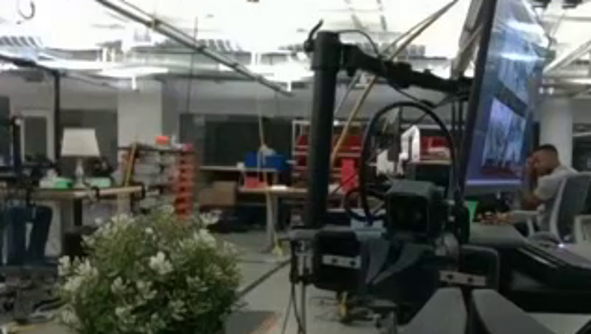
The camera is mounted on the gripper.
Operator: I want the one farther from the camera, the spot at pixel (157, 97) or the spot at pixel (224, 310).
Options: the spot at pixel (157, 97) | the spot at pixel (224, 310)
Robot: the spot at pixel (157, 97)
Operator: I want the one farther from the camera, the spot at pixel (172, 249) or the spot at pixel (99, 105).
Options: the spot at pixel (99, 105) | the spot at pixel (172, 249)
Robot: the spot at pixel (99, 105)
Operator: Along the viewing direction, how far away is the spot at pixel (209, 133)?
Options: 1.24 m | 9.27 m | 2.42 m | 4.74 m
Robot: 4.74 m
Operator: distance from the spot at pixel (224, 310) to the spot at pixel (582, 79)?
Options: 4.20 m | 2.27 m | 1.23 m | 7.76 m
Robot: 4.20 m
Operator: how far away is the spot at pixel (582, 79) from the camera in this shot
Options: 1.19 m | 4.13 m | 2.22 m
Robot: 4.13 m
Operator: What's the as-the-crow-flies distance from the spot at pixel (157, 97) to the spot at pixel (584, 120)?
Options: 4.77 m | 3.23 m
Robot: 3.23 m
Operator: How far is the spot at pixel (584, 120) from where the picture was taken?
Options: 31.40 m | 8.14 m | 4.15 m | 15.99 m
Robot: 4.15 m
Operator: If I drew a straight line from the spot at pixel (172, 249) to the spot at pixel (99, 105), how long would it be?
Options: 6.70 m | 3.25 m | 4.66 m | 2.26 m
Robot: 4.66 m
